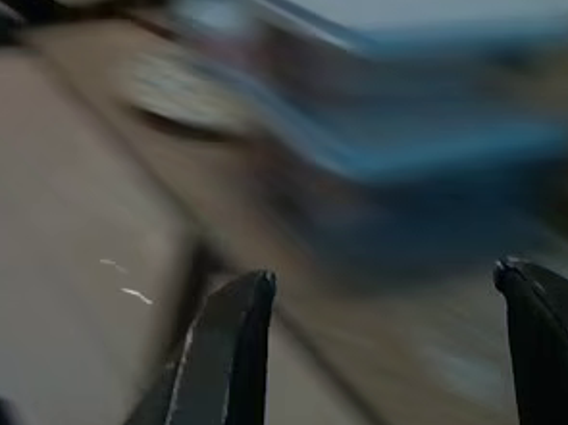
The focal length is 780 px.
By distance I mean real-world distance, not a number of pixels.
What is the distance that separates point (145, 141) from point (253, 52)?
0.103 meters

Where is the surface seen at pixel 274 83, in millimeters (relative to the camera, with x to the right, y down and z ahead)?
(-5, -66, 394)

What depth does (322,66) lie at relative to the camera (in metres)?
0.342

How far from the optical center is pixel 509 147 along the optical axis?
1.206 ft

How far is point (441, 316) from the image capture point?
0.321m

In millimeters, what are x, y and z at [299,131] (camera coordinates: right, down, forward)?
(7, -39, 370)

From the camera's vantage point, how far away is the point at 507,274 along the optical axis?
10.6 centimetres

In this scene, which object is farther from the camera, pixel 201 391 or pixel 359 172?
pixel 359 172

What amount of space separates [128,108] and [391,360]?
29.8cm

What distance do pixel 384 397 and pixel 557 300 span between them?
0.643ft

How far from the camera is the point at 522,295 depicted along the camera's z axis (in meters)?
0.097

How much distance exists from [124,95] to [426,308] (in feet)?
0.971

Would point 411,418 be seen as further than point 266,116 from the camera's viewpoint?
No

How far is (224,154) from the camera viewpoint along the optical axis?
466mm

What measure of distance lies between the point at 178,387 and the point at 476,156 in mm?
303

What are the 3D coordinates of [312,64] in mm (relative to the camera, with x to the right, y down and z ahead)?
(13, -67, 349)

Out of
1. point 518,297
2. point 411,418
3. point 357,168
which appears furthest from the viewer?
point 357,168

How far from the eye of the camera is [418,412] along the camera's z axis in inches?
10.69

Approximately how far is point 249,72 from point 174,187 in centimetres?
7.5

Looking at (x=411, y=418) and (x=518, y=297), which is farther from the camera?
(x=411, y=418)

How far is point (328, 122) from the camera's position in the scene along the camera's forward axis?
349 mm

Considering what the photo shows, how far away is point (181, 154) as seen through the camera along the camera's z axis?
0.465m

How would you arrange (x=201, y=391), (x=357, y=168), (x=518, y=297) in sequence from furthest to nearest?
(x=357, y=168) > (x=518, y=297) > (x=201, y=391)
